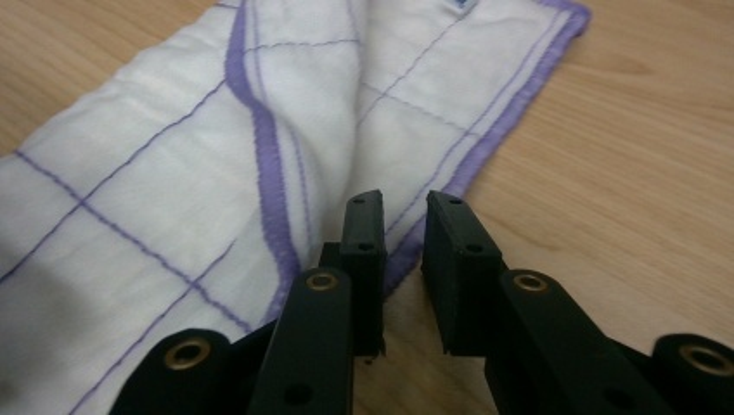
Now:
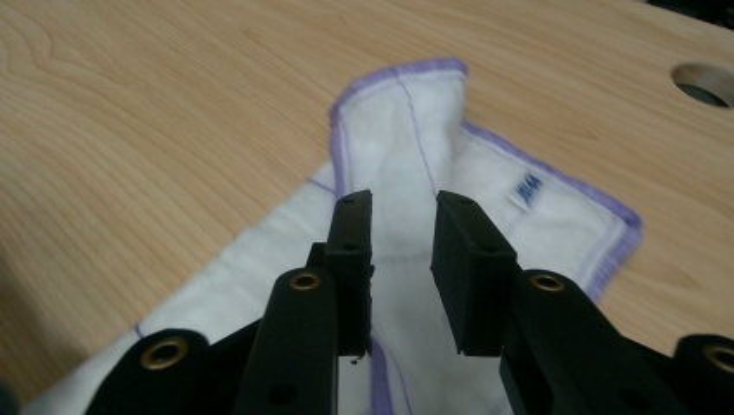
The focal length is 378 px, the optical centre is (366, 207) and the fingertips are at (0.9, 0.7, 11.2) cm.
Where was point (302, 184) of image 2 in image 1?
[207, 9]
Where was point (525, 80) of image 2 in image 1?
out of view
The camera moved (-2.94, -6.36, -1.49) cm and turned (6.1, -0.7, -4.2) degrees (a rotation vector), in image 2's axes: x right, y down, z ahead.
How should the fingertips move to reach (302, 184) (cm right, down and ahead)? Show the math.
Same point in image 1: (207, 9)
Lens distortion: small
With the camera's turn undone = (207, 9) rotated by (-6.1, 0.7, 4.2) degrees = (233, 48)
Parallax in y = 48 - 184 = -136 px
Pixels from centre = 48 - 207 = -159 px
Depth = (focal length × move down - pixels from centre × move ahead) / parallax = (378 × (-6.36) - (-159) × (-1.49)) / (-136) = (-2404.08 - 236.91) / (-136) = -2640.99 / (-136) = 19.4 cm
Right of the camera = (x - centre x) × depth / focal length = (302 - 366) × 19.4 / 378 = -3.3 cm
Down from the camera = (y - centre y) × depth / focal length = (184 - 207) × 19.4 / 378 = -1.2 cm
From the fingertips = (right, down, depth) - fingertips = (-3.3, -1.2, 19.4) - (0.9, 0.7, 11.2) = (-4.2, -1.9, 8.2) cm
Between the fingers? no
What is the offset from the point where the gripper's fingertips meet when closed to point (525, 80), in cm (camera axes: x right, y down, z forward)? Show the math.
Same point in image 1: out of view, so can't triangulate
Estimated depth ≈ 24.9 cm
Right of the camera = (x - centre x) × depth / focal length = (525 - 366) × 24.9 / 378 = 10.5 cm
Down from the camera = (y - centre y) × depth / focal length = (80 - 207) × 24.9 / 378 = -8.4 cm
From the fingertips = (right, down, depth) - fingertips = (10.5, -8.4, 24.9) - (0.9, 0.7, 11.2) = (9.6, -9.1, 13.7) cm
Between the fingers? no
